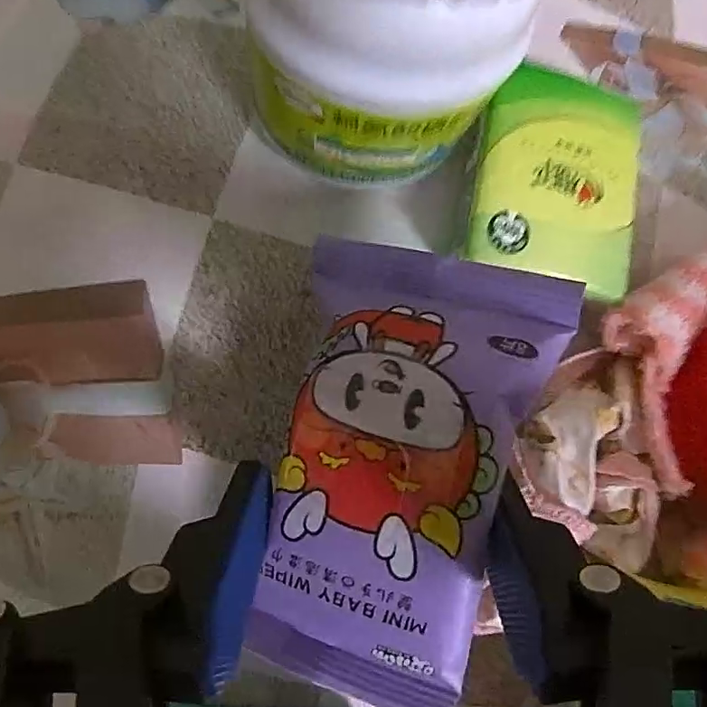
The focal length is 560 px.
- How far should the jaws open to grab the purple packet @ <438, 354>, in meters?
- 0.043 meters
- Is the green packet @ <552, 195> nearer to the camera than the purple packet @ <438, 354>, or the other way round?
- The purple packet
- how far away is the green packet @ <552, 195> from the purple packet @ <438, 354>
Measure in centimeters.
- 6.0 centimeters
